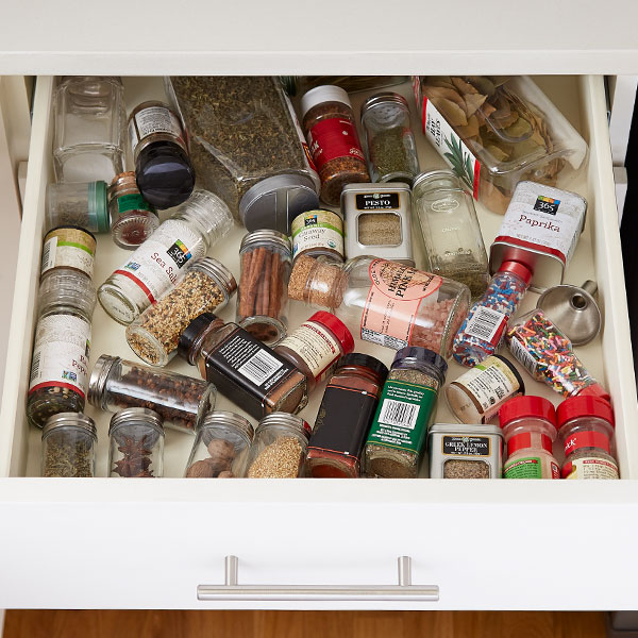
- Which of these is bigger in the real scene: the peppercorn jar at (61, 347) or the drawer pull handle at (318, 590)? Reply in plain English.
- The drawer pull handle comes out bigger.
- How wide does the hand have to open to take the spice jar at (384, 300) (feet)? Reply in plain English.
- About 0.2 ft across.
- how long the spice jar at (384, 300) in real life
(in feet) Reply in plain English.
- Maybe 0.5 ft.
